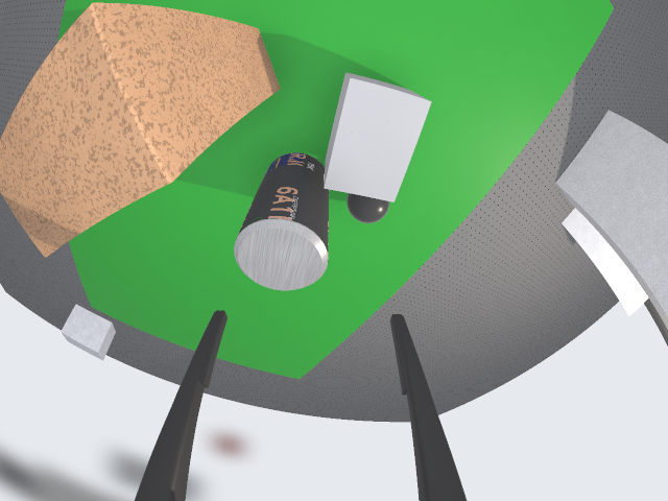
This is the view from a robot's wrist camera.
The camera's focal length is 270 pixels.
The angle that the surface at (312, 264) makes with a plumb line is 90°.
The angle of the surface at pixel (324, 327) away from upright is 90°.
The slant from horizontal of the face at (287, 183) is 90°.
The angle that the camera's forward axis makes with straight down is 41°.
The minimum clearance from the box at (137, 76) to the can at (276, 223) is 6.2 cm.
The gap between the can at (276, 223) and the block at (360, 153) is 0.5 cm.
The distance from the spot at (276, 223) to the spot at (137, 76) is 11.7 cm.
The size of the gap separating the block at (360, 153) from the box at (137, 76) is 5.3 cm.
